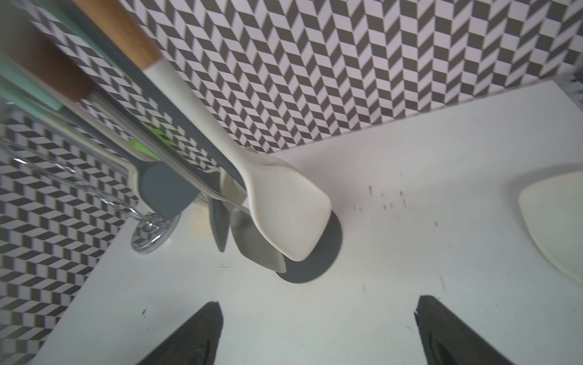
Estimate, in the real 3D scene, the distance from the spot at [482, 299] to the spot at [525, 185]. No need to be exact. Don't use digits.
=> one hundred sixty-two millimetres
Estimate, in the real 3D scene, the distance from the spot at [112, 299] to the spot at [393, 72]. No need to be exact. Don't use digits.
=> seven hundred forty-six millimetres
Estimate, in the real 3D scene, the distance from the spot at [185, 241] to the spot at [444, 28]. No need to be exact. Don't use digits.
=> six hundred twenty millimetres
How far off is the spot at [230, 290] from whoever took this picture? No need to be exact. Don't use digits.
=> three hundred fifty-six millimetres
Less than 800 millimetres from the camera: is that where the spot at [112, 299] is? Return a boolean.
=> true
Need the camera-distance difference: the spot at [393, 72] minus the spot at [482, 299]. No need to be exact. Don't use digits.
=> one hundred forty-eight millimetres
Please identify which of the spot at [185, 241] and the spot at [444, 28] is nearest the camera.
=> the spot at [444, 28]
